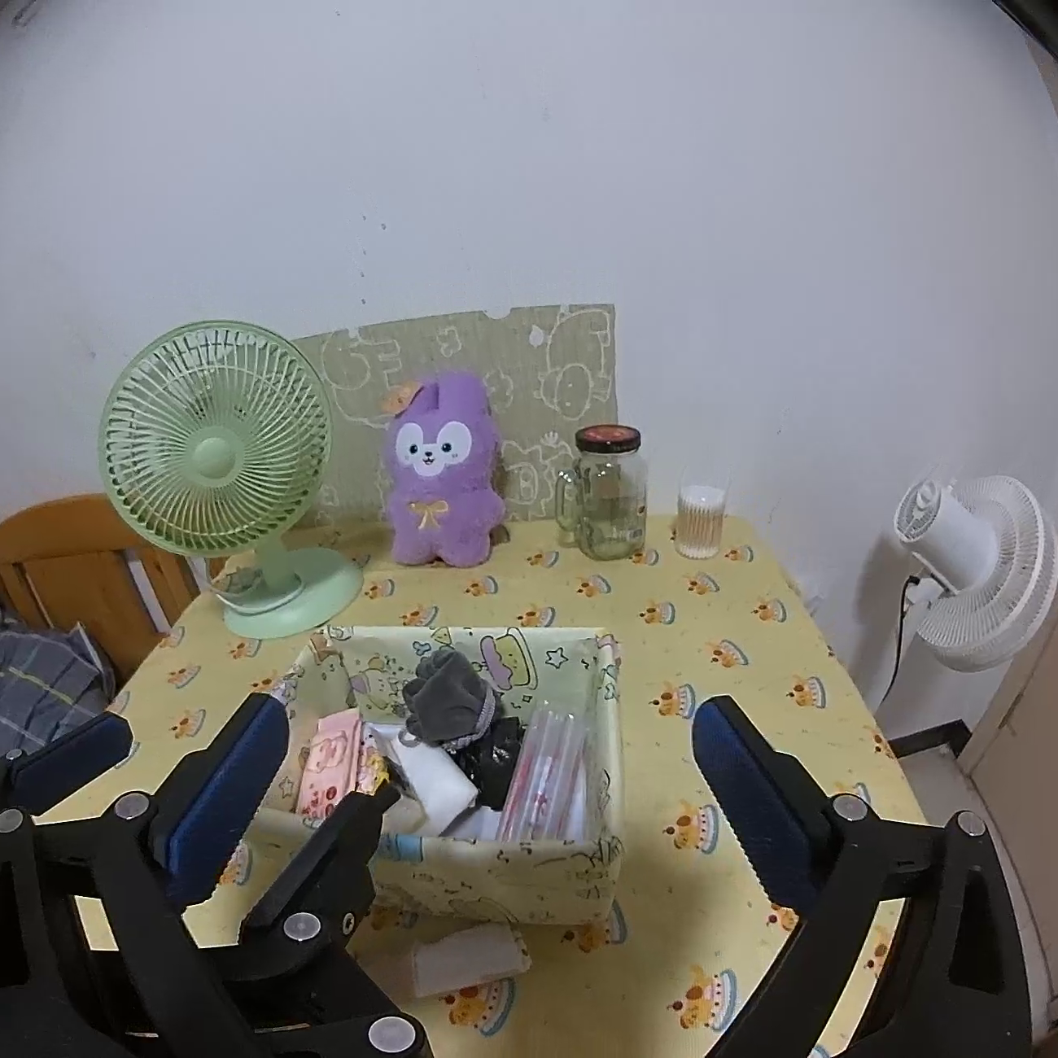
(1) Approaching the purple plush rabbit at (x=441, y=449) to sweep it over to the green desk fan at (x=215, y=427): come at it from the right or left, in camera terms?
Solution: right
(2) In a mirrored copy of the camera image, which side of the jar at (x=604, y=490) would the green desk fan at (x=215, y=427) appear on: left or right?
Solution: right
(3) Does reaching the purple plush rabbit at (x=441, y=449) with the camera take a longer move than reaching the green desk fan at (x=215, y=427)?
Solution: yes
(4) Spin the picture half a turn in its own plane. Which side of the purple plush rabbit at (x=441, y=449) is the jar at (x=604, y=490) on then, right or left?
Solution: left
